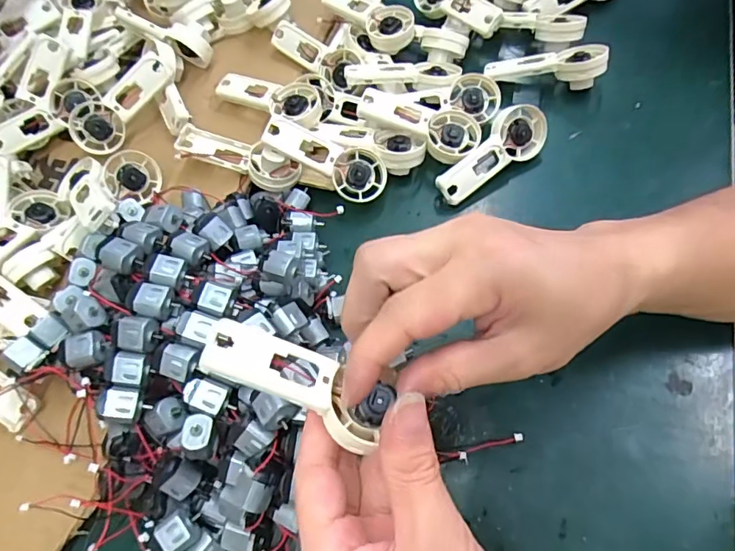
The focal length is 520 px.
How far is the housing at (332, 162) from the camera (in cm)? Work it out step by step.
Edges: (261, 135), (386, 185)
Physical size ≈ 10.0 cm
Apparent size = sqrt((386 - 261)^2 + (185 - 135)^2) = 135 px
Distance = focal length * physical size / apparent size = 520 * 10.0 / 135 = 38.5 cm
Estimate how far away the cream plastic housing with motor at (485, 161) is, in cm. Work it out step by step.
Edges: (435, 185), (545, 116)
Physical size ≈ 9.7 cm
Apparent size = sqrt((545 - 435)^2 + (185 - 116)^2) = 130 px
Distance = focal length * physical size / apparent size = 520 * 9.7 / 130 = 38.8 cm
